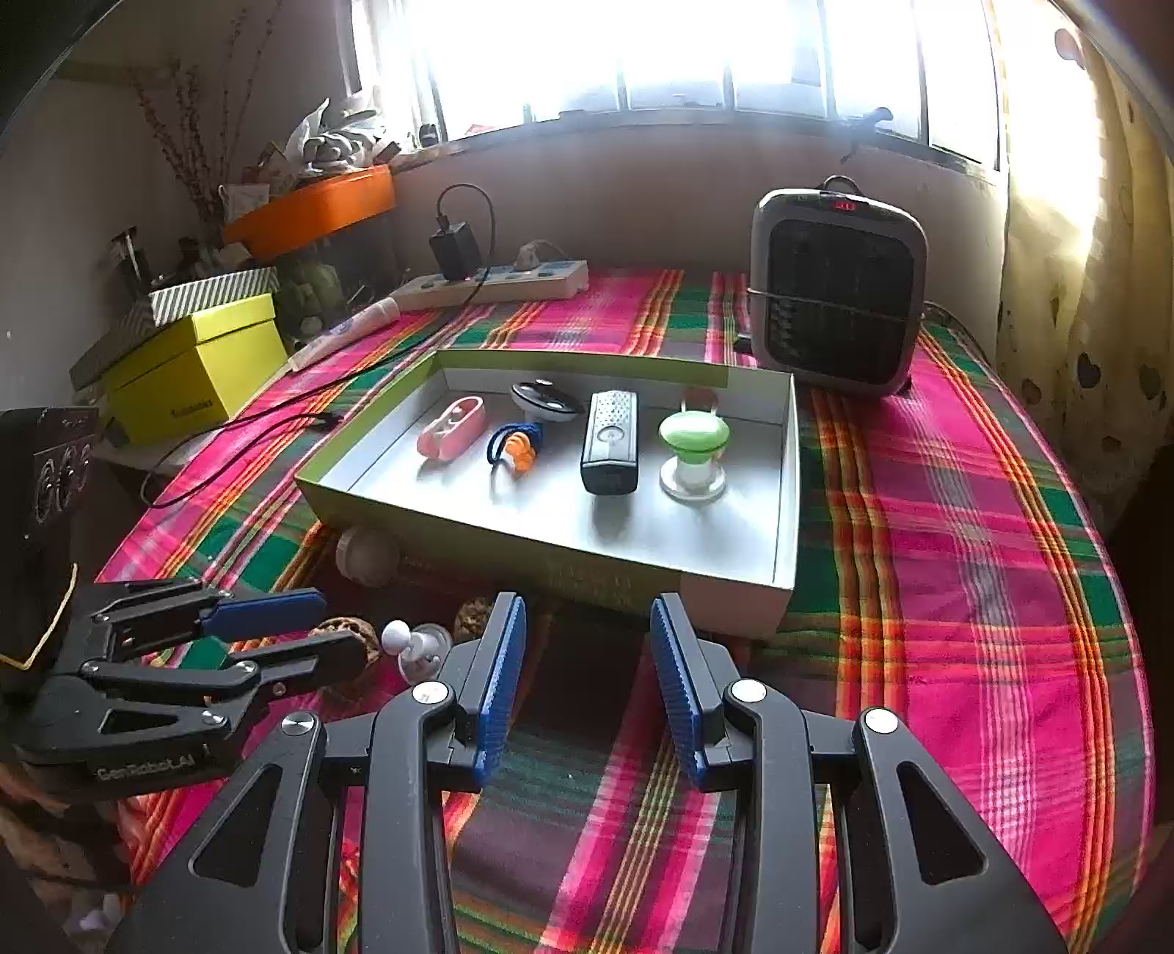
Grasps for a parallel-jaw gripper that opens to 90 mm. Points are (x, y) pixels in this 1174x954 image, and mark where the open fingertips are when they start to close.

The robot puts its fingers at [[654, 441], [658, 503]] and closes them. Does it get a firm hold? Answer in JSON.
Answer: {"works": false, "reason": "blocked"}

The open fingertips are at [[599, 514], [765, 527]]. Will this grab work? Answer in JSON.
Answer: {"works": false, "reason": "misses"}

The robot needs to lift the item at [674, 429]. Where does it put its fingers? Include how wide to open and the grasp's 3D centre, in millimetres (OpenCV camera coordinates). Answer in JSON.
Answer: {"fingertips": [[639, 467], [745, 473]], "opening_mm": 53, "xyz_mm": [54, -11, 218]}

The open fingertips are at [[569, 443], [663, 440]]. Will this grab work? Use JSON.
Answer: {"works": true}

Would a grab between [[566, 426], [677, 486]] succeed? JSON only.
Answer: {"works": false, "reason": "blocked"}

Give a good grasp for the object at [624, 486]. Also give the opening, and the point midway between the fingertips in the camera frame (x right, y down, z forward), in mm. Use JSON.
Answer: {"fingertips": [[569, 462], [657, 439]], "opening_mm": 50, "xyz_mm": [17, -23, 240]}

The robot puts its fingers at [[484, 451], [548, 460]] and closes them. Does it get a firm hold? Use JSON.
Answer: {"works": true}

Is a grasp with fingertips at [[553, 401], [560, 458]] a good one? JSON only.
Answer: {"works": false, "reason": "slips"}

